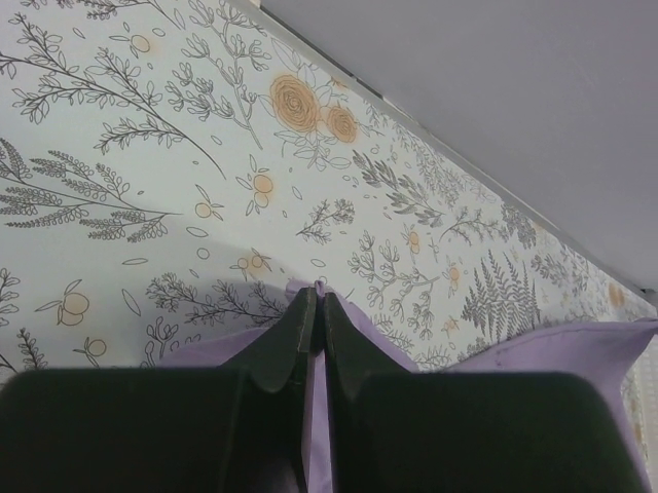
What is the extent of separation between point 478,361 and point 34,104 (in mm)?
349

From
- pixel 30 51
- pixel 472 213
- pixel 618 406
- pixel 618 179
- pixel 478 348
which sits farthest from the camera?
pixel 618 406

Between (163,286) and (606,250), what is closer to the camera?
(163,286)

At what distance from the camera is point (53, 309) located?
160mm

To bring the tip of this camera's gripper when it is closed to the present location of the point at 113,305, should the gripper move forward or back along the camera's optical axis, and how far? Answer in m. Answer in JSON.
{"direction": "forward", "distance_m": 0.025}

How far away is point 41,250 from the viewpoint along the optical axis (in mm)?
161

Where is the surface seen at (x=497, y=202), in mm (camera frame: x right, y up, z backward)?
(185, 50, -421)

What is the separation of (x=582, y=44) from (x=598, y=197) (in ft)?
0.836

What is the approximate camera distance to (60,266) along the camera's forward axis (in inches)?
6.46

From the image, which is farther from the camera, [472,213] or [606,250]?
[606,250]

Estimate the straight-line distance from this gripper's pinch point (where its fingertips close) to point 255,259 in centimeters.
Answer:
8.3

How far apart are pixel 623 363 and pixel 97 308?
54.9cm

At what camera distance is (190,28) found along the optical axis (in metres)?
0.222

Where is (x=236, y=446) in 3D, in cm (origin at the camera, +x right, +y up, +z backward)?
(-0.7, -1.7, -3.4)

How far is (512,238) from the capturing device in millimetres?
430

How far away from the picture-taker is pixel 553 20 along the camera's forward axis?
26.7 centimetres

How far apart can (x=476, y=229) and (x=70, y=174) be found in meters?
0.334

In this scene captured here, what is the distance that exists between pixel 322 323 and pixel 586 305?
558 mm

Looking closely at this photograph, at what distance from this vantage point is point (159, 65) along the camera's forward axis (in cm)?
20.7

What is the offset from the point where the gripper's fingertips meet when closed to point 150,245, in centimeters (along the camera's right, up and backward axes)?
(-7.9, 2.0, -3.9)

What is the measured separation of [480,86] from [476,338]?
214 mm

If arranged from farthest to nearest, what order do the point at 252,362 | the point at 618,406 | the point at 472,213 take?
the point at 618,406
the point at 472,213
the point at 252,362

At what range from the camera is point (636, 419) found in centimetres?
58.7

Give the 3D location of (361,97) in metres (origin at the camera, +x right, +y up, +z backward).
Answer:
(0.031, 0.118, -0.310)

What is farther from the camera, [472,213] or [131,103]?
[472,213]

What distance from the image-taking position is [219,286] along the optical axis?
208mm

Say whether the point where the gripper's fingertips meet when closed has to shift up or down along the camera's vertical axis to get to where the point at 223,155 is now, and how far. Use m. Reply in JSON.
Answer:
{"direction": "up", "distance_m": 0.070}
